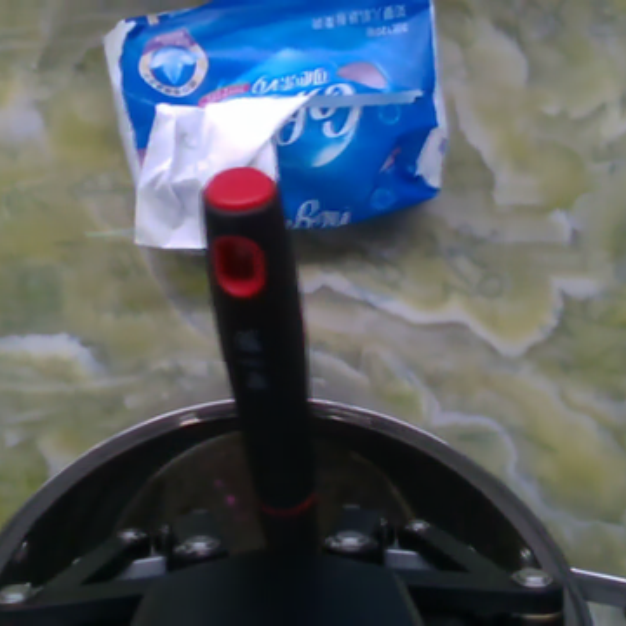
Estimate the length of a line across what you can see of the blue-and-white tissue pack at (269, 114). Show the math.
Real size ≈ 14.0 cm
Edge pixels: (124, 137), (439, 88)
Size in pixels = √((439 − 124)² + (137 − 88)²) = 319 px
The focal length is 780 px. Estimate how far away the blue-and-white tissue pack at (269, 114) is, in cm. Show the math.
Depth = focal length × real size ÷ size in pixels = 780 × 14.0 ÷ 319 = 34.2 cm
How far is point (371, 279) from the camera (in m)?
0.398
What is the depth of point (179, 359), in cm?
39.8
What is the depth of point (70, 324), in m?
0.393
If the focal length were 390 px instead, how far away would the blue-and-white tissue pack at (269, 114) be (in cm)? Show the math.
Depth = focal length × real size ÷ size in pixels = 390 × 14.0 ÷ 319 = 17.1 cm
